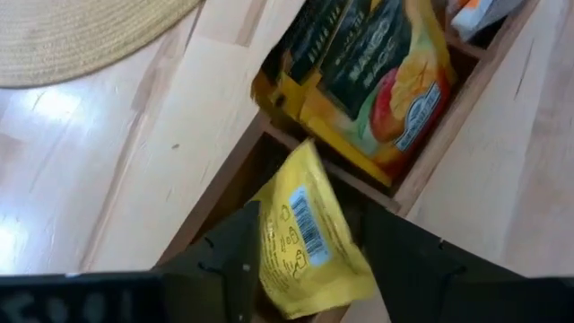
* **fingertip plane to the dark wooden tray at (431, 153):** 1.7 cm
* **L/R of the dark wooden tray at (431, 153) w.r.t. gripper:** Right
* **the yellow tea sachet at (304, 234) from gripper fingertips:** 0.9 cm
